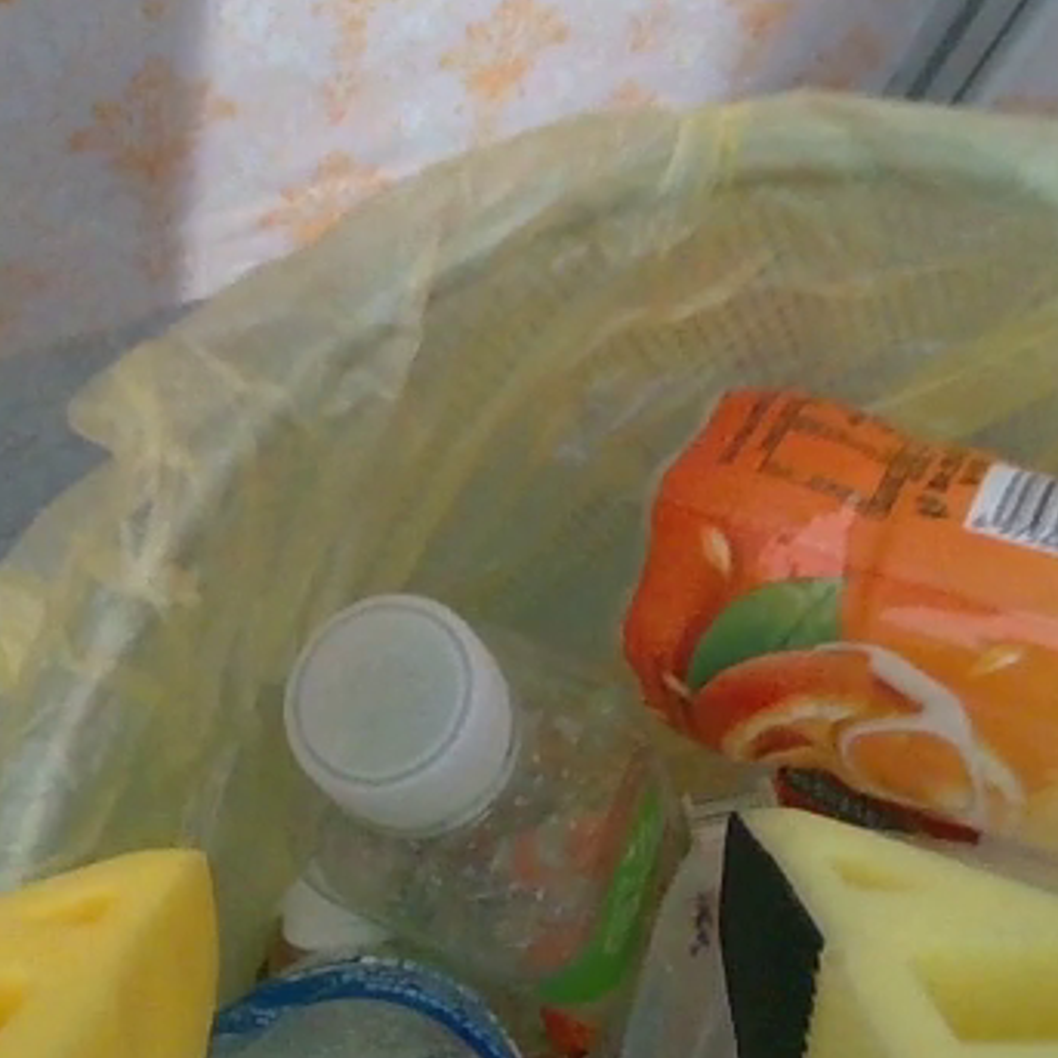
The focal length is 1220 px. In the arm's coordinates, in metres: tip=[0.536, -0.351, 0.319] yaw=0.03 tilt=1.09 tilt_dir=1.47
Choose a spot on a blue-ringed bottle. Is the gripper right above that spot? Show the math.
Blue-ringed bottle: at (374, 1056)
Where the gripper would land: (322, 1048)
Offset right in the image ≈ 0.006 m
Offset up in the image ≈ -0.001 m
Image right, in the arm's axes = (cos(yaw), sin(yaw)) = (cos(0.03), sin(0.03)) = (1.000, 0.030)
Image up, in the arm's axes = (-sin(yaw), cos(yaw)) = (-0.030, 1.000)
Move = offset right · image right + offset up · image up = 0.006 · (1.000, 0.030) + (-0.001) · (-0.030, 1.000) = (0.006, -0.001) m
Target = tip + move = (0.536, -0.351) + (0.006, -0.001) = (0.542, -0.352) m
Length of the move = √(0.006² + (-0.001)²) = 0.006 m
Lined up (within 0.02 m)? 0.006 < 0.02, so yes
